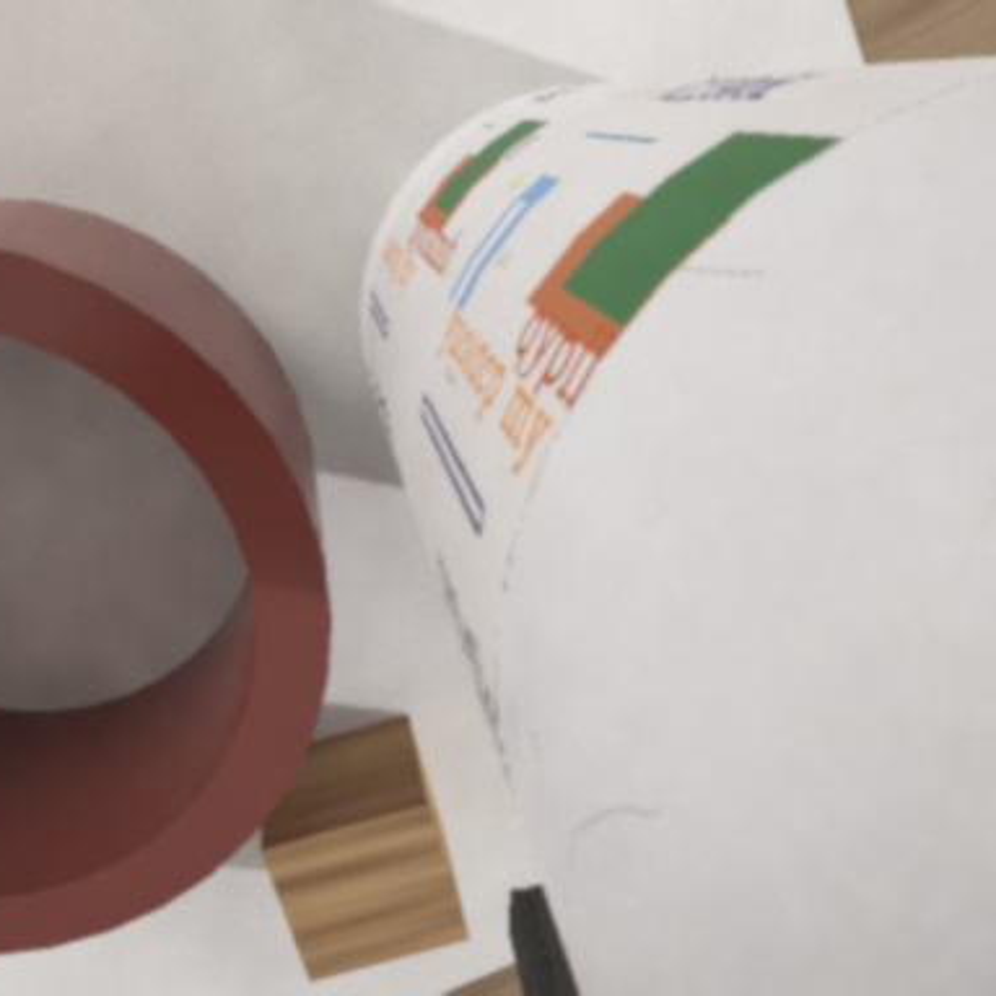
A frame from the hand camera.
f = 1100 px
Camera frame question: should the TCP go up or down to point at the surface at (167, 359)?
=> up
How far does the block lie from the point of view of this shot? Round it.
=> around 17 centimetres
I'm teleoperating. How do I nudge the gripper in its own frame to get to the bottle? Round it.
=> 3 centimetres right, 6 centimetres up, 5 centimetres back
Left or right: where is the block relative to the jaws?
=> right
